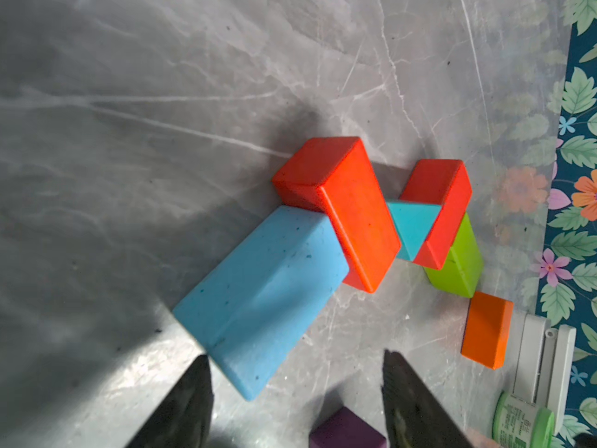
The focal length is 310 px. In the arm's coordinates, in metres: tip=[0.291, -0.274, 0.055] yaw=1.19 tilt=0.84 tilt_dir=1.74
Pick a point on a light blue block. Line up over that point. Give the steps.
Light blue block: pixel (249, 310)
Spot straight below the gripper: (280, 348)
Offset right in the picture ≈ -0.012 m
Offset up in the picture ≈ 0.016 m
Picture right, in the arm's axes = (cos(yaw), sin(yaw)) = (cos(1.19), sin(1.19)) = (0.372, 0.928)
Picture up, in the arm's axes = (-sin(yaw), cos(yaw)) = (-0.928, 0.372)
Move = offset right * picture right + offset up * picture up = -0.012 * (0.372, 0.928) + 0.016 * (-0.928, 0.372) = (-0.019, -0.005) m
Target = tip + move = (0.291, -0.274) + (-0.019, -0.005) = (0.272, -0.279) m
Distance to move = sqrt((-0.019)^2 + (-0.005)^2) = 0.01965 m
Lined up before moving (within 0.02 m)? 0.01965 < 0.02, so yes
